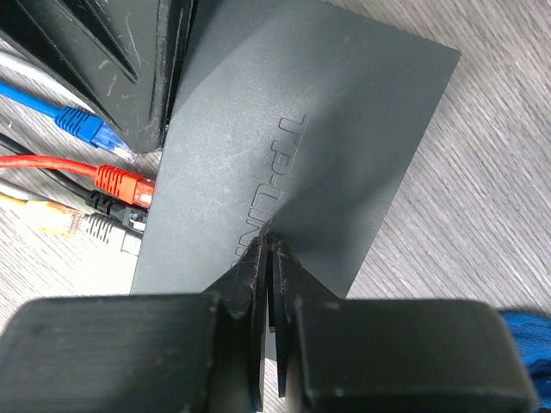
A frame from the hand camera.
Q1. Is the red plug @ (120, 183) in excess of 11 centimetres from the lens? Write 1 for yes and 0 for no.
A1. 1

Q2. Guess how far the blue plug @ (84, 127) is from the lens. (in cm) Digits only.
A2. 15.9

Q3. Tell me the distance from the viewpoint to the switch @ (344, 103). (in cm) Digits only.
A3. 13.0

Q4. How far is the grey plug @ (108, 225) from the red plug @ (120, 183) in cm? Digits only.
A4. 2.4

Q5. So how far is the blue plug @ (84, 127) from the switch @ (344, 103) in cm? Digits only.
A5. 12.1

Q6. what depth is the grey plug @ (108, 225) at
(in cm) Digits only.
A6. 16.7

